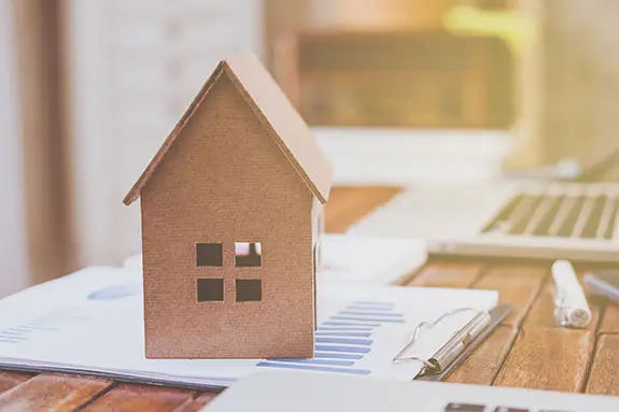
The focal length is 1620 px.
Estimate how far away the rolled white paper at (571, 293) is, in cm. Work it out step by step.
Edge pixels: (567, 260), (571, 327)
Physical span ~ 4.0 cm
Span in pixels = sqrt((571 - 567)**2 + (327 - 260)**2) = 67 px
Distance = focal length * physical span / span in pixels = 1620 * 4.0 / 67 = 96.7 cm
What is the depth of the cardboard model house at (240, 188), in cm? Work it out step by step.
Edge pixels: (228, 58), (226, 359)
Physical span ~ 15.8 cm
Span in pixels = sqrt((228 - 226)**2 + (359 - 58)**2) = 301 px
Distance = focal length * physical span / span in pixels = 1620 * 15.8 / 301 = 85.0 cm
